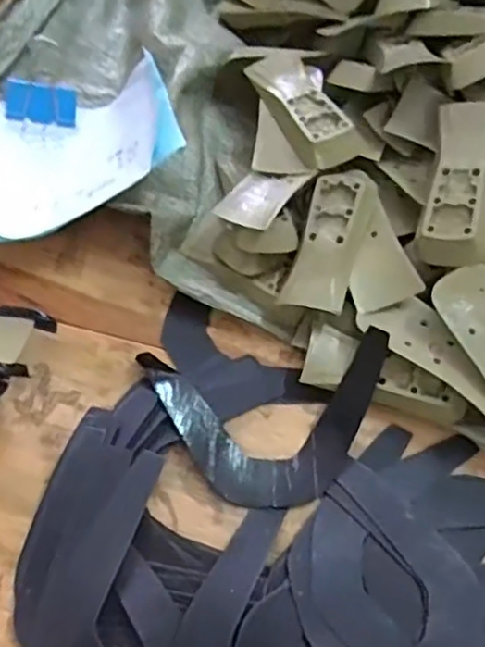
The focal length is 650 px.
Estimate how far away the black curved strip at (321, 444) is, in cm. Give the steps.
Edges: (135, 359), (385, 359)
Physical size: about 15.4 cm
Size in pixels = 385 - 135 = 250 px
Depth = focal length * physical size / size in pixels = 650 * 15.4 / 250 = 40.0 cm
